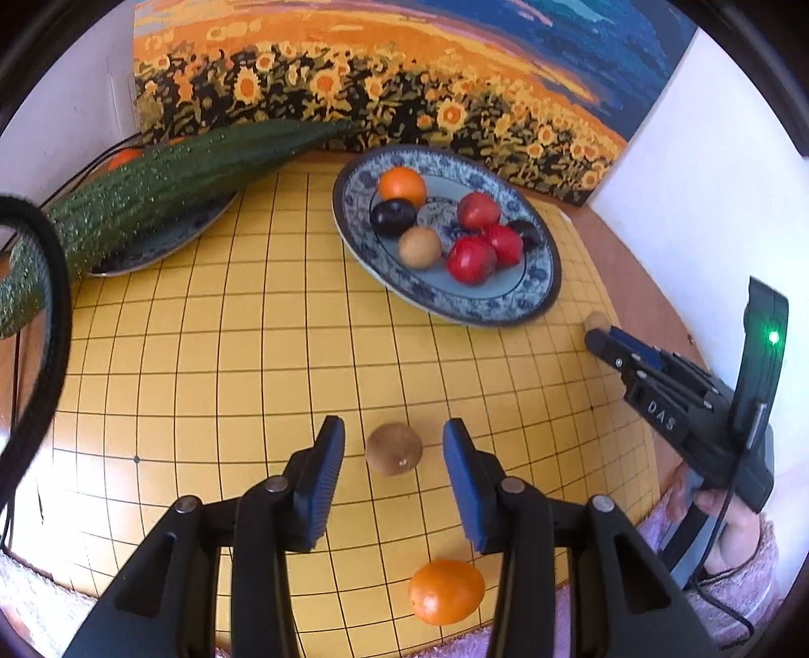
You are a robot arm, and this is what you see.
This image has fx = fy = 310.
<question>Cutting a strip off one side of this photo to lose the orange @ (448, 590) but keep the long green bumpy gourd, which side should I cut, left or right?</question>
<answer>right</answer>
<question>Discarding the one that sits lower in the picture, which of the long green bumpy gourd or the orange @ (448, 590) is kept?</question>
<answer>the long green bumpy gourd</answer>
<question>Sweeping your eyes across this photo in one direction, from which side, left or right, should you start so that the long green bumpy gourd is seen before the small round brown fruit @ (394, 448)?</question>
<answer>left</answer>
